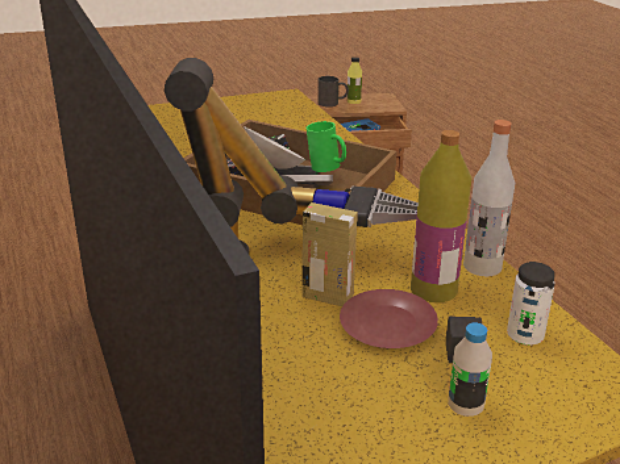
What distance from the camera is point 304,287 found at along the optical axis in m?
1.309

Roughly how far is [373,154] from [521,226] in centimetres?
132.0

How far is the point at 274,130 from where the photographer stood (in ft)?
6.000

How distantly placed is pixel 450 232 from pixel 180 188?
625 millimetres

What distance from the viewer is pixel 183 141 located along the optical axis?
192.3cm

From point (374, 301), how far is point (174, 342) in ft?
1.482

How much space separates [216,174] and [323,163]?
416 mm

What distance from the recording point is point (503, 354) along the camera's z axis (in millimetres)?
1181

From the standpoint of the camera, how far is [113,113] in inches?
41.66

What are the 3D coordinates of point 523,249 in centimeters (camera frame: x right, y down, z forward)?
(80.1, 6.6, 269.2)

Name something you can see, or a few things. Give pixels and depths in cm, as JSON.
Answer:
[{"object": "bottle", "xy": [490, 208], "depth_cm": 130.7}, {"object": "mug", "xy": [324, 146], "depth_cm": 164.1}, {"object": "jar", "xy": [531, 302], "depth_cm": 115.1}]

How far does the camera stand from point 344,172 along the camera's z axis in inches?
69.52

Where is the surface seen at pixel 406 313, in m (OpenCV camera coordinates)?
(0.167, 0.143, 1.272)

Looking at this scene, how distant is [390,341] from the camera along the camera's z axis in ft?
3.927

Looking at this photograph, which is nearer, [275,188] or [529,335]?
[529,335]

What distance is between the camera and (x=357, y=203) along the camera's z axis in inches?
53.78

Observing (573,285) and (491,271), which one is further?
(573,285)
